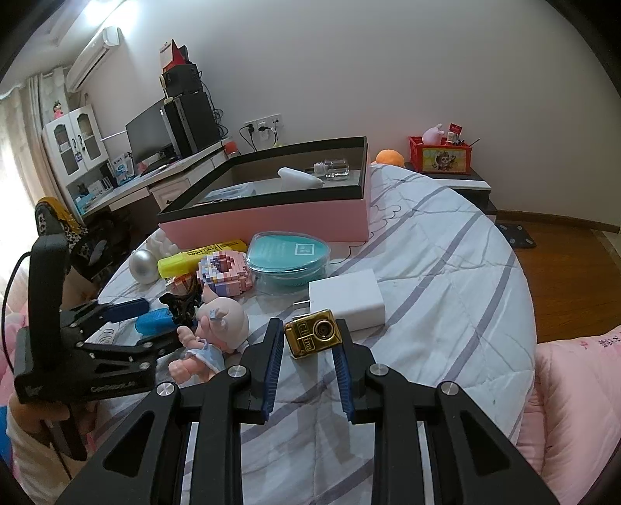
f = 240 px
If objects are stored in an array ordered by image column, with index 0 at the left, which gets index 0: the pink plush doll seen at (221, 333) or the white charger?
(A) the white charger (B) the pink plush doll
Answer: (B)
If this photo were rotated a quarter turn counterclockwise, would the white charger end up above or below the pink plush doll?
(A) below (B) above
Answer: (B)
